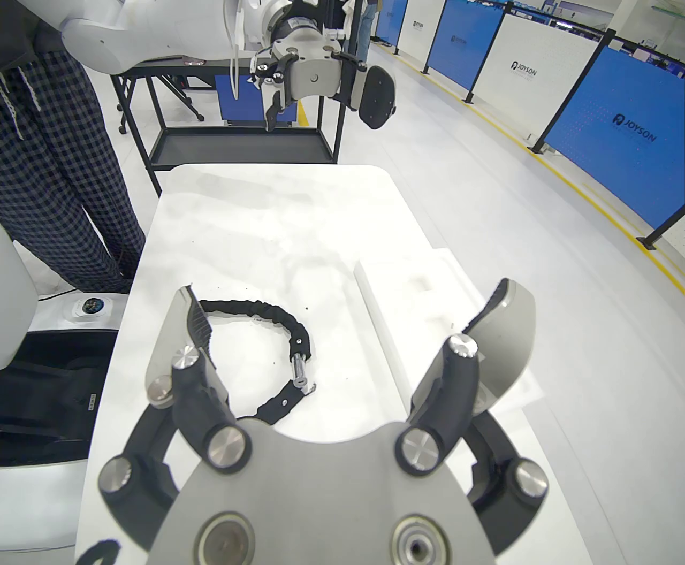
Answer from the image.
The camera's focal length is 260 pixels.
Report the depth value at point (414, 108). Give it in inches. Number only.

118.3

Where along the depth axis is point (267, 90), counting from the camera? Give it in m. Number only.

0.251

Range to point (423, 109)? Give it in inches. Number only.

118.9

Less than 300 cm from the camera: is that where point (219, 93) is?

Yep

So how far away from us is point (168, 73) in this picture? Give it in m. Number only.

0.803

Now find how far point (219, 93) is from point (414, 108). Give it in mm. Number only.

2270

